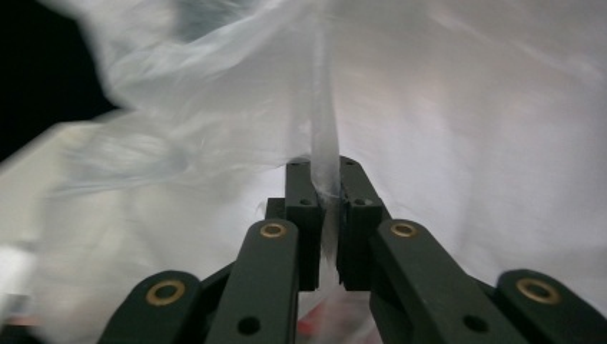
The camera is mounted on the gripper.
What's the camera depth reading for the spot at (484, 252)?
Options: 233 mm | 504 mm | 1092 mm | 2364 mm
233 mm
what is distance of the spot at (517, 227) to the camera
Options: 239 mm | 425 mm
239 mm
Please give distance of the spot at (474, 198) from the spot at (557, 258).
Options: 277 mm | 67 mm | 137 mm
67 mm
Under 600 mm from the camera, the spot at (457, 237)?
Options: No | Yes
Yes
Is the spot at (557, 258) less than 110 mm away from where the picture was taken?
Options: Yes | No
No
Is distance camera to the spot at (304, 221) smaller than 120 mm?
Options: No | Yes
Yes
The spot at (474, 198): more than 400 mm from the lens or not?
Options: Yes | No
No
